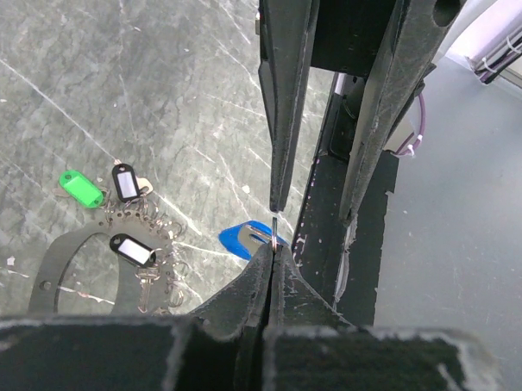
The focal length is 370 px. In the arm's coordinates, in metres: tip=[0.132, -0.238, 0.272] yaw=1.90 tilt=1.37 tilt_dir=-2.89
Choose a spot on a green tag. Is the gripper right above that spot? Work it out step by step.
Green tag: pixel (78, 185)
Where the gripper would land: (194, 338)
Gap right in the picture ≈ -0.136 m
Gap up in the picture ≈ 0.140 m
Picture right, in the arm's axes = (cos(yaw), sin(yaw)) = (cos(1.90), sin(1.90)) = (-0.323, 0.946)
Picture up, in the arm's axes = (-sin(yaw), cos(yaw)) = (-0.946, -0.323)
Move = gap right * picture right + gap up * picture up = -0.136 * (-0.323, 0.946) + 0.140 * (-0.946, -0.323) = (-0.089, -0.174) m
Target = tip + move = (0.132, -0.238) + (-0.089, -0.174) = (0.043, -0.412) m
Length of the move = sqrt((-0.089)^2 + (-0.174)^2) = 0.195 m
Lined up (within 0.02 m)? 0.195 >= 0.02, so no
